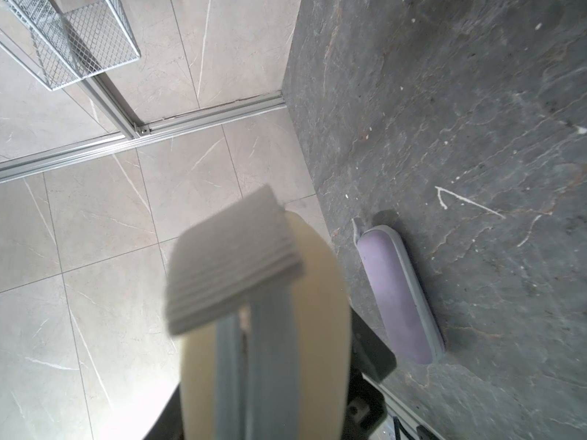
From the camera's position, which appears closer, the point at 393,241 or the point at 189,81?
the point at 393,241

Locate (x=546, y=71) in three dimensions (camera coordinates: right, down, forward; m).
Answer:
(0.166, -0.092, 0.190)

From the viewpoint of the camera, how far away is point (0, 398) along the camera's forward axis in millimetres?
488

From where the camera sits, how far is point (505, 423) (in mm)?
306

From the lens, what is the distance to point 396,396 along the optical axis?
0.54 m

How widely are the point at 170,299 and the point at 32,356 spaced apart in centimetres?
81.0

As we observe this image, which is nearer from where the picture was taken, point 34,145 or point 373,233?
point 373,233

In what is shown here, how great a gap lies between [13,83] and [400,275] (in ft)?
2.28

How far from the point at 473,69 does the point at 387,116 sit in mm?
110

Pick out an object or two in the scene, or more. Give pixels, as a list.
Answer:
- folded grey strap (233, 259)

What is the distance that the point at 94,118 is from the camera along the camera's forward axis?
511 mm

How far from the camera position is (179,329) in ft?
0.18

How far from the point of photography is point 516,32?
19.8 cm

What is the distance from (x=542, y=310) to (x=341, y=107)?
0.34m

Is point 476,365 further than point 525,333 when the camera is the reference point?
Yes

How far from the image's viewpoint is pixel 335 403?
59 millimetres

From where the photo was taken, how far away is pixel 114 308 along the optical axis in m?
0.56

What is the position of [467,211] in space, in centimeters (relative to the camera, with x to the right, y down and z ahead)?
(17.0, -0.8, 27.2)
